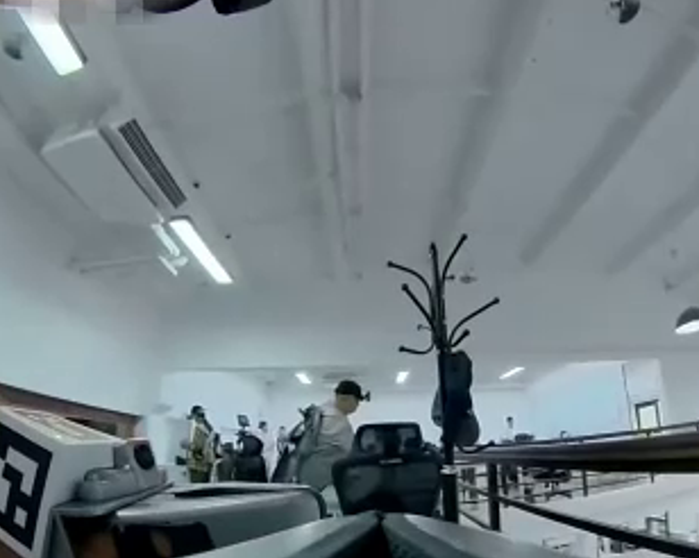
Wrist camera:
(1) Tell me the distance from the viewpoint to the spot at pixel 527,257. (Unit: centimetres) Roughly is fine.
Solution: about 387 cm
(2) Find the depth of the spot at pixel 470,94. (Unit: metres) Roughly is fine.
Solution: about 2.35 m
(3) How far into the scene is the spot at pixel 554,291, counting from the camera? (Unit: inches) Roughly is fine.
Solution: about 155 in
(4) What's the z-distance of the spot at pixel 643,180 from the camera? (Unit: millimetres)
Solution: about 2590 mm
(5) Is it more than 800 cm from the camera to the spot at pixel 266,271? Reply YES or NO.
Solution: NO
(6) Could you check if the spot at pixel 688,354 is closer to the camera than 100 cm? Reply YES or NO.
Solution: NO
